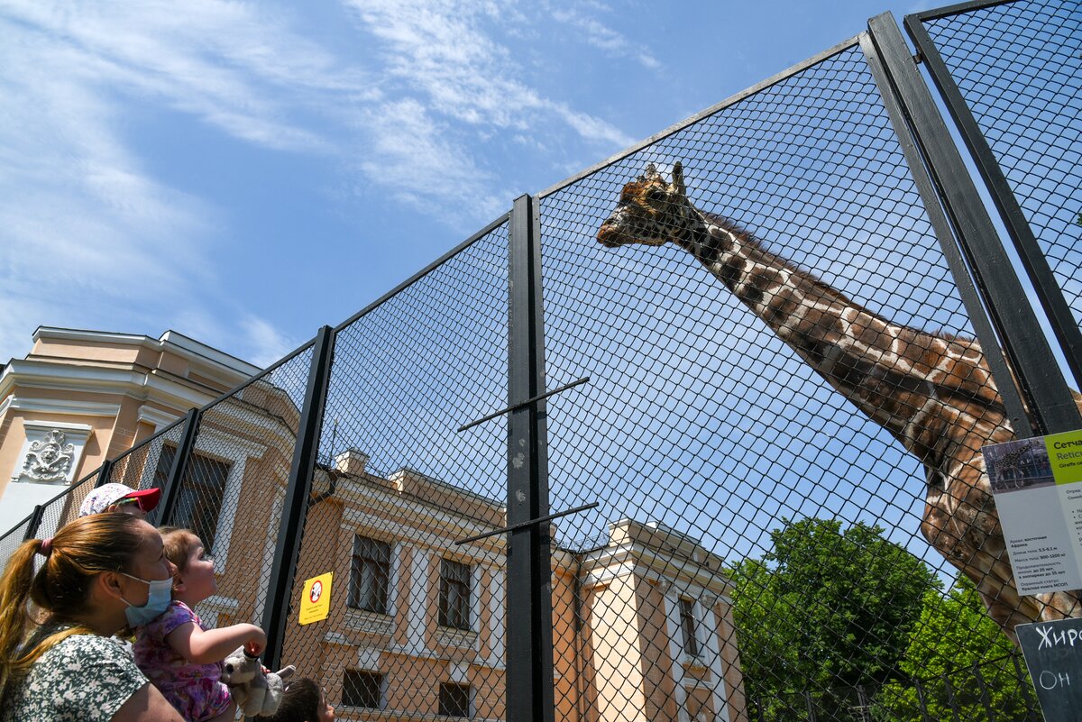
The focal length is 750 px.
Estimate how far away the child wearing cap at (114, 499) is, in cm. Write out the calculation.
Edge pixels: (83, 500), (159, 499)
Physical span ≈ 26.2 cm
Span in the image = √((159 - 83)² + (500 - 499)²) = 76 px
Depth = focal length × physical span / span in the image = 750 × 26.2 / 76 = 258.6 cm
